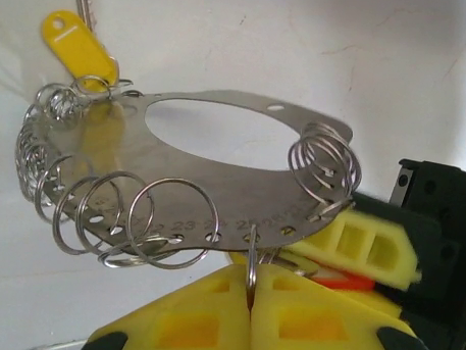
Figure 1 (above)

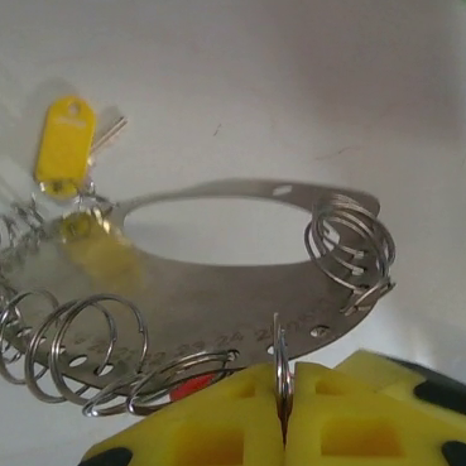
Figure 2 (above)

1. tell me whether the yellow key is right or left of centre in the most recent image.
left
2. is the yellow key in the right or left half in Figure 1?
left
